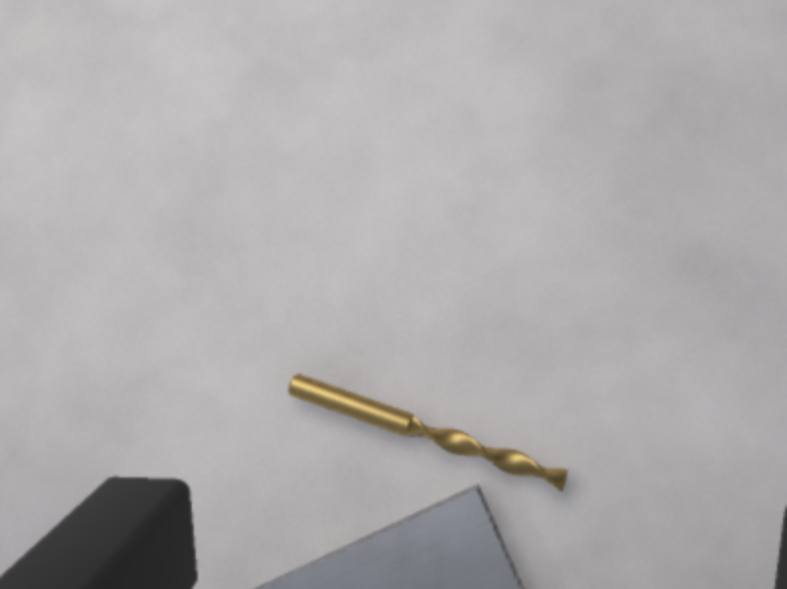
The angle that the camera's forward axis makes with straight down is 14 degrees.
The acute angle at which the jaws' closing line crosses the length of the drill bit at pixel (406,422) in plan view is 17 degrees.
